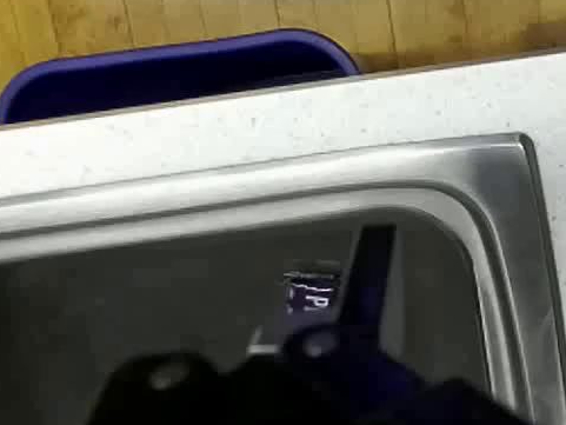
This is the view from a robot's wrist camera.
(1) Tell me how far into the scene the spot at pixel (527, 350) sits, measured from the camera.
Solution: 52.4 centimeters or so.
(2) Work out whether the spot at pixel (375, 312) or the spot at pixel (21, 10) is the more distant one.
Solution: The spot at pixel (21, 10) is deeper.
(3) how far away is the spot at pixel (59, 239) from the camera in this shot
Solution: Close to 57.7 centimeters.
